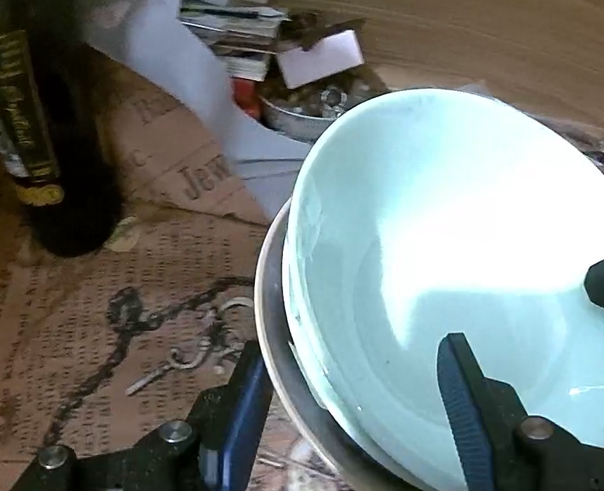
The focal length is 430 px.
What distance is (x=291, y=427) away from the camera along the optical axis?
0.674 feet

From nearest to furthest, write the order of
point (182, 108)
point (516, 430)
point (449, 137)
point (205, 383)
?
point (516, 430) < point (449, 137) < point (205, 383) < point (182, 108)

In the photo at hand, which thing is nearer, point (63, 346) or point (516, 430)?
point (516, 430)

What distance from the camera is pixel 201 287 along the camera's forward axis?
263 millimetres

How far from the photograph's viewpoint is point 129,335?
233 mm

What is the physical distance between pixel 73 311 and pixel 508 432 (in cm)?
24.5

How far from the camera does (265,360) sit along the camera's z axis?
10.2 cm

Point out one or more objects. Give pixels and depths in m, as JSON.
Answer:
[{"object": "steel bowl", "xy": [281, 372], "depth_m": 0.102}]

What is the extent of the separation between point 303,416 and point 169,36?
263 millimetres

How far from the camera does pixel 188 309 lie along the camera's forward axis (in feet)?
0.817

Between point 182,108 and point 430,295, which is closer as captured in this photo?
point 430,295

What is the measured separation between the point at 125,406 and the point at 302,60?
0.981 feet

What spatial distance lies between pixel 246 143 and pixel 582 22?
0.420m

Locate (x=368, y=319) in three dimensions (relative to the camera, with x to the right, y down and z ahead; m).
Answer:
(0.021, 0.024, 0.137)

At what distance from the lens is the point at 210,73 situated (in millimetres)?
290

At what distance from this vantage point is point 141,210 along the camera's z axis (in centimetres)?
29.7

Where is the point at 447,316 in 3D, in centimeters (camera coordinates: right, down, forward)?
(5.0, 2.5, 14.4)

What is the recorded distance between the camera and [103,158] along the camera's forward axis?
26.6cm
